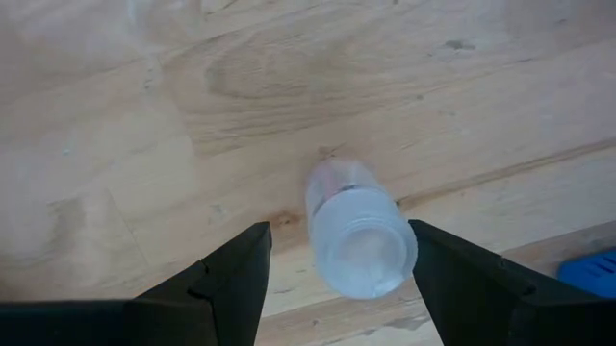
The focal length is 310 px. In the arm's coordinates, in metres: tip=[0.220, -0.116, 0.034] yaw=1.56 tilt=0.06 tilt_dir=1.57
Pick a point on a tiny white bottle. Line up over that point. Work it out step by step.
Tiny white bottle: pixel (358, 241)
Where the gripper would land: (339, 230)
Gap right in the picture ≈ 0.002 m
Gap up in the picture ≈ 0.007 m (measured in the arm's xy plane; from this camera angle, the point appears below the landing spot)
Picture right, in the arm's axes = (cos(yaw), sin(yaw)) = (cos(1.56), sin(1.56)) = (0.011, 1.000)
Picture up, in the arm's axes = (-sin(yaw), cos(yaw)) = (-1.000, 0.011)
Move = gap right × picture right + gap up × picture up = 0.002 × (0.011, 1.000) + 0.007 × (-1.000, 0.011) = (-0.007, 0.002) m
Target = tip + move = (0.220, -0.116) + (-0.007, 0.002) = (0.213, -0.114) m
Distance to move = √((-0.007)² + 0.002²) = 0.007 m
Lined up before the move (within 0.02 m)? 0.007 < 0.02, so yes
